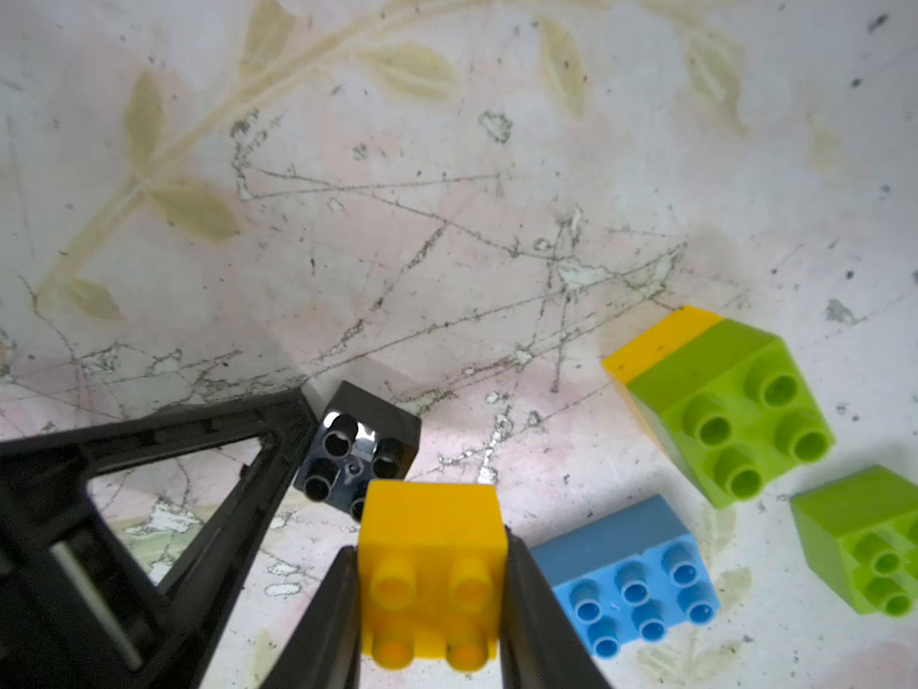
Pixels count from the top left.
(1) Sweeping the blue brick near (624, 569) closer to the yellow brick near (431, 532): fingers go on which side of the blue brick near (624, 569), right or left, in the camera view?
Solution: right
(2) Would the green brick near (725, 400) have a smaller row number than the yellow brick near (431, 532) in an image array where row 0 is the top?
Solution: yes
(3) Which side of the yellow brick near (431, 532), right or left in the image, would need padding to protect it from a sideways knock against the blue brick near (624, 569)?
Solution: right
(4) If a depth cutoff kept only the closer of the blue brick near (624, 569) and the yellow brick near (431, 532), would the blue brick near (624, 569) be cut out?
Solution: yes
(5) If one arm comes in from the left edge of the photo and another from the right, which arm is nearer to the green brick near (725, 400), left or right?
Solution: right
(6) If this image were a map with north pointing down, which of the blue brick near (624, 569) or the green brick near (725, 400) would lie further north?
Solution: the blue brick
